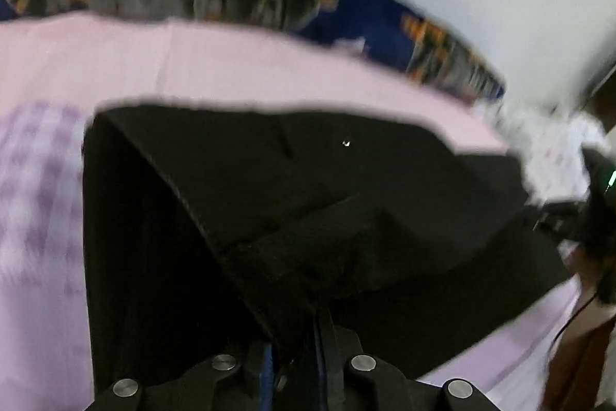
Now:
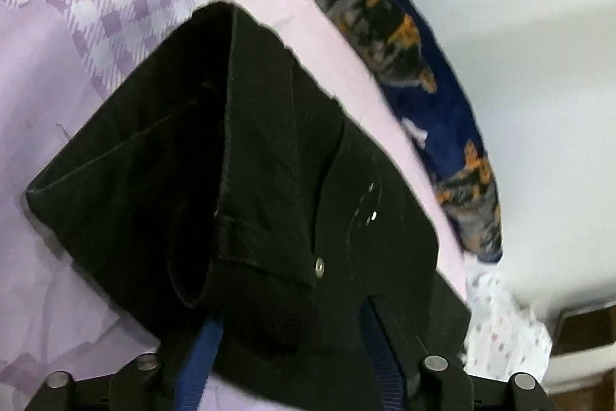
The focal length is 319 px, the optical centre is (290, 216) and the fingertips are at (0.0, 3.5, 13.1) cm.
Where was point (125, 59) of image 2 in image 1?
[71, 246]
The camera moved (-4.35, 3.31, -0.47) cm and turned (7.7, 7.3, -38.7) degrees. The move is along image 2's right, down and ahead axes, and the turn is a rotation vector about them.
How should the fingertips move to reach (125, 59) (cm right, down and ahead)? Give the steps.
Match in image 1: (71, 246)
Lens distortion: too large to triangulate
Depth ≈ 13.8 cm
Right of the camera ≈ -8.7 cm
Down from the camera ≈ -8.4 cm
Offset = (right, down, depth) - fingertips = (-8.7, -8.4, 13.8) - (0.0, 3.5, 13.1) = (-8.7, -11.9, 0.7) cm
Between the fingers? no
